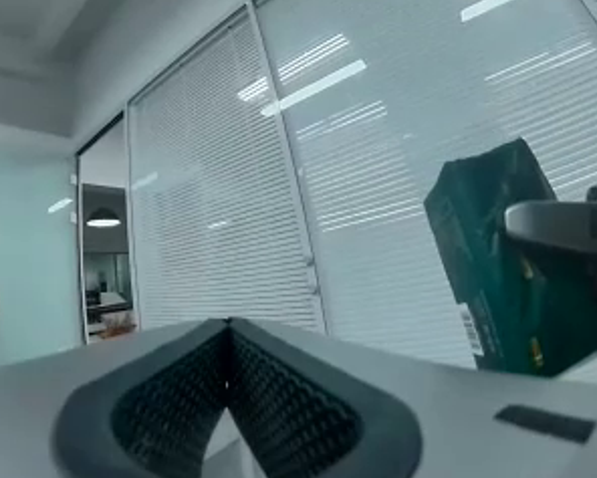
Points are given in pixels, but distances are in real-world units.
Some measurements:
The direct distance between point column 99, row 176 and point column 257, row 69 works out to 2.2 metres.
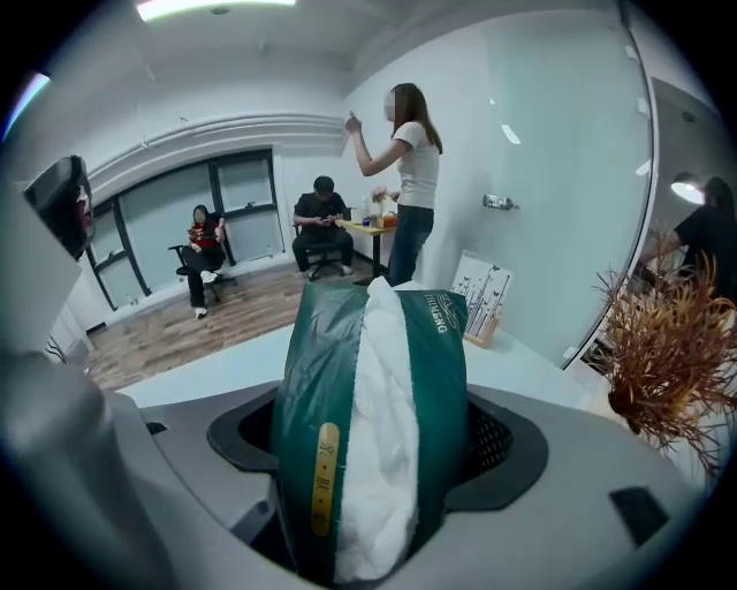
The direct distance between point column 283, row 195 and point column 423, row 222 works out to 2.3 metres.
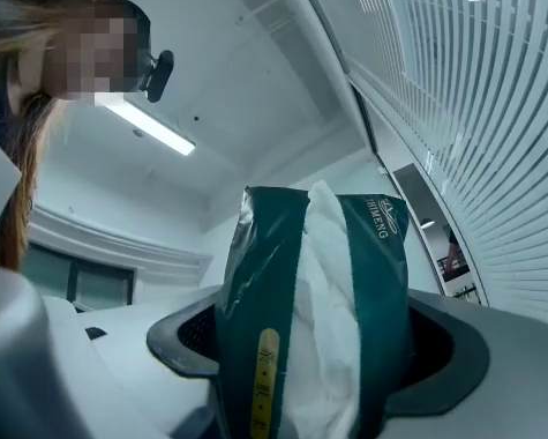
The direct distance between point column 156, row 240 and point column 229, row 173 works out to 1.6 metres.
